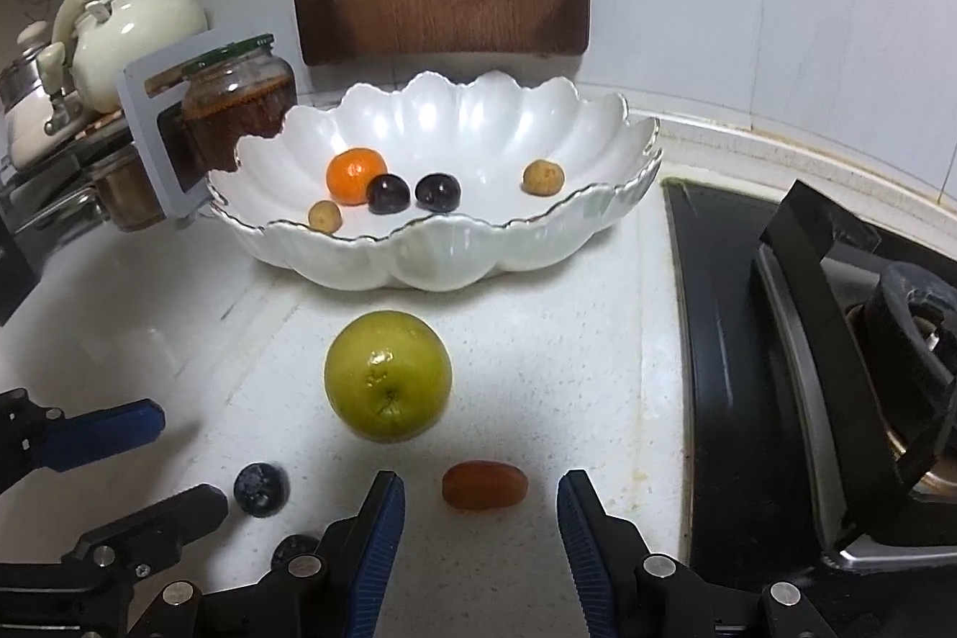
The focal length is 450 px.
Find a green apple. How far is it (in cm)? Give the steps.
Position in the image: (388, 365)
Edge pixels: (387, 310), (387, 441)
Span in pixels = 441 - 310 = 131 px
Physical span ≈ 4.7 cm
Distance = focal length · physical span / span in pixels = 450 · 4.7 / 131 = 16.1 cm
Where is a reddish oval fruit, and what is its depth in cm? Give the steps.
Position in the image: (472, 485)
Edge pixels: (442, 485), (527, 485)
Span in pixels = 527 - 442 = 85 px
Physical span ≈ 3.0 cm
Distance = focal length · physical span / span in pixels = 450 · 3.0 / 85 = 15.9 cm
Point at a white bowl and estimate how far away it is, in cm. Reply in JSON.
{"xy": [480, 131], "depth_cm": 34.4}
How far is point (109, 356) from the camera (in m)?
0.22
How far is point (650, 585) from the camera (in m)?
0.07
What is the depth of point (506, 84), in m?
0.33
